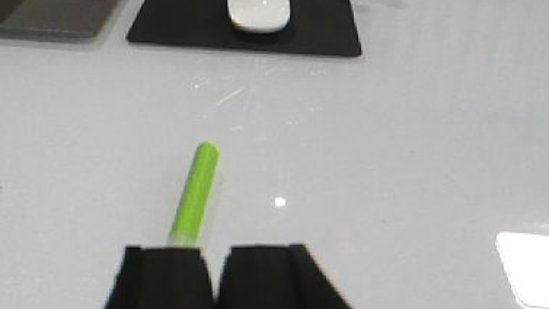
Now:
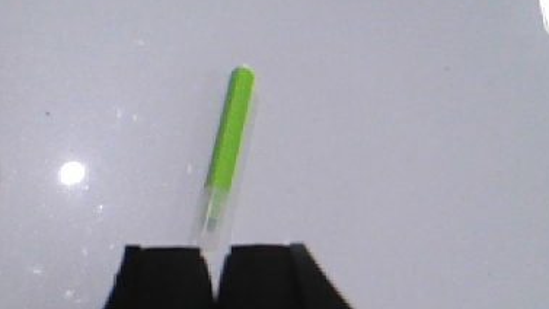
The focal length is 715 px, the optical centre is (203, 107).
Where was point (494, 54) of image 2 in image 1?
[456, 144]
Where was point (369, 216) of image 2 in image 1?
[346, 271]
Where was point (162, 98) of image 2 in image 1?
[123, 177]
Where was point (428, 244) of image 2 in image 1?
[414, 295]
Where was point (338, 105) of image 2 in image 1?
[305, 182]
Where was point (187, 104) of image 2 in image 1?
[148, 181]
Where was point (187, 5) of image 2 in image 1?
[150, 109]
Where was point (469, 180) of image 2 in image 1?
[449, 240]
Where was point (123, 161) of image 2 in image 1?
[78, 227]
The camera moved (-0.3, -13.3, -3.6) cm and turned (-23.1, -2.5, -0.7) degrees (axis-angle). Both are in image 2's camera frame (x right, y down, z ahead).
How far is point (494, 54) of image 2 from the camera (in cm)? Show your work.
Match in image 1: (456, 144)
Lens distortion: small
With the camera's turn undone = (456, 144) rotated by (23.1, 2.5, 0.7) degrees = (511, -154)
Shift in y = -154 - 54 = -208 px
Pixels from centre = -154 - 107 = -261 px
Depth = (focal length · move down - pixels from centre · move ahead) / shift = (715 · (-13.3) - (-261) · (-3.6)) / (-208) = (-9509.5 - 939.6) / (-208) = -10449.1 / (-208) = 50.2 cm
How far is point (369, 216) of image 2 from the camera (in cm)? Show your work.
Match in image 1: (346, 271)
Lens distortion: small
With the camera's turn undone = (346, 271) rotated by (23.1, 2.5, 0.7) degrees = (377, -19)
Shift in y = -19 - 216 = -235 px
Pixels from centre = -19 - 107 = -126 px
Depth = (focal length · move down - pixels from centre · move ahead) / shift = (715 · (-13.3) - (-126) · (-3.6)) / (-235) = (-9509.5 - 453.6) / (-235) = -9963.1 / (-235) = 42.4 cm
